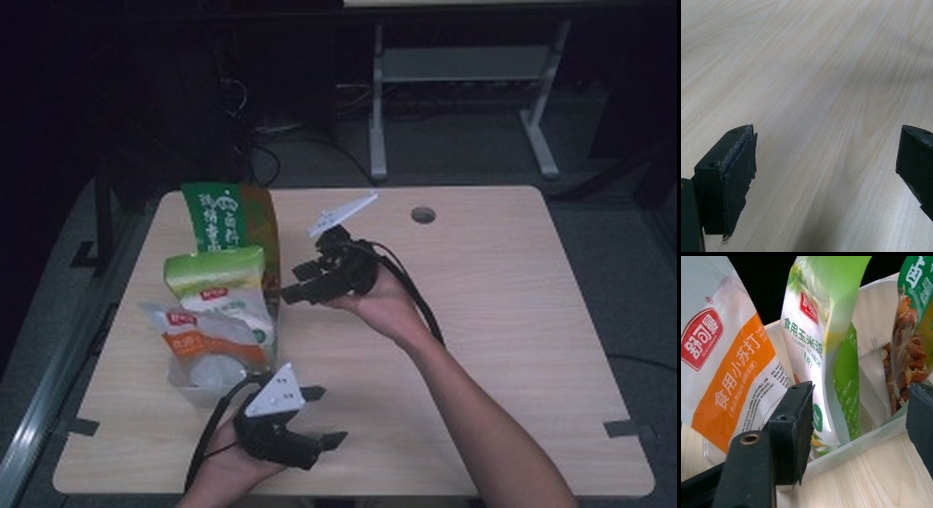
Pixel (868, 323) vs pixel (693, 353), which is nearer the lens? Pixel (693, 353).
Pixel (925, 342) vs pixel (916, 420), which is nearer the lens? Pixel (916, 420).
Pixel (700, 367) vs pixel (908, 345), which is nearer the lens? Pixel (700, 367).
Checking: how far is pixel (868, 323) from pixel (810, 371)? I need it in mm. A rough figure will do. 128 mm.
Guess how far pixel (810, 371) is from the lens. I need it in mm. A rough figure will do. 204 mm.
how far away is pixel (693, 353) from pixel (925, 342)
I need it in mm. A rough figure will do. 155 mm.
